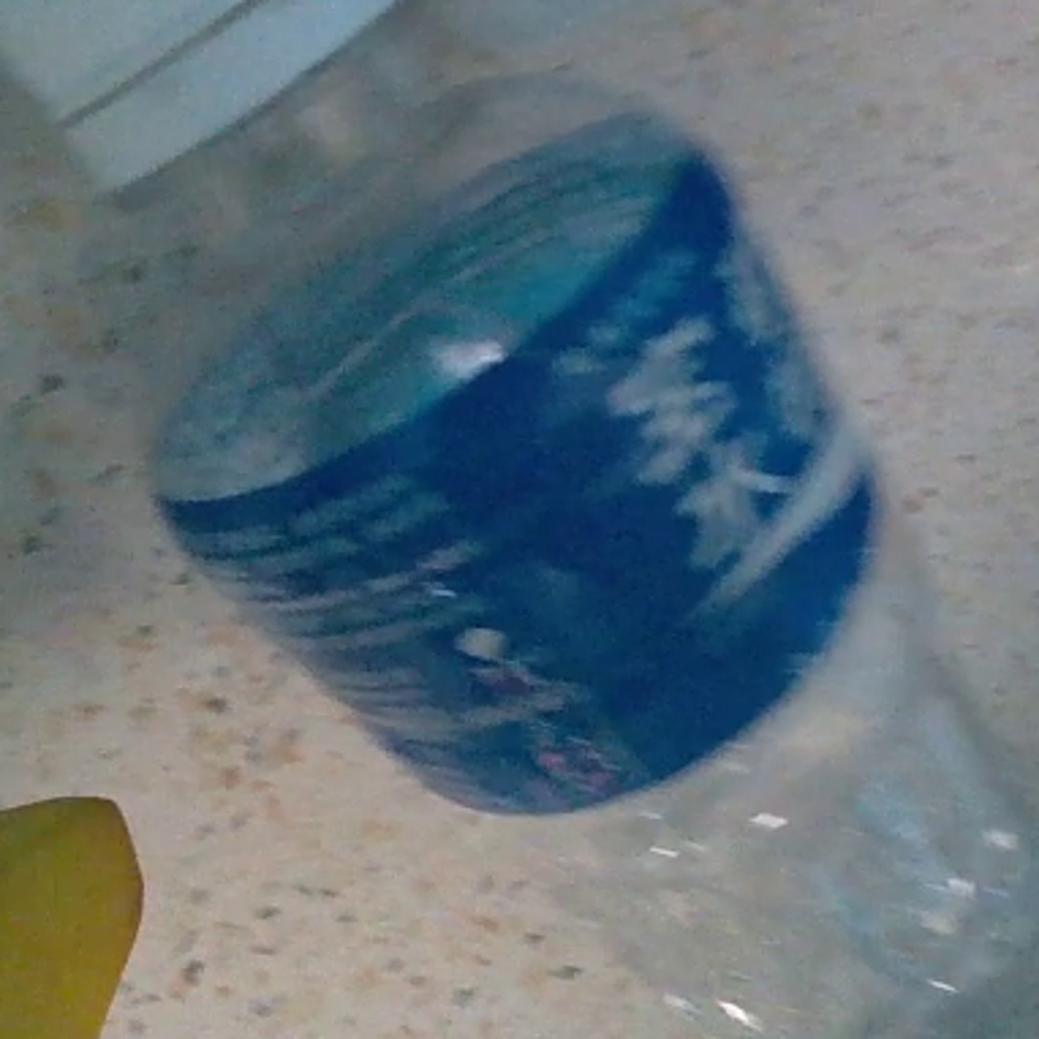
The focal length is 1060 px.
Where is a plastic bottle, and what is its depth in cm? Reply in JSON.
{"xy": [509, 447], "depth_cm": 8.2}
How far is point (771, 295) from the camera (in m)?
0.096
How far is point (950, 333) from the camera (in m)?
0.223
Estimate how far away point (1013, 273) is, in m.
0.236
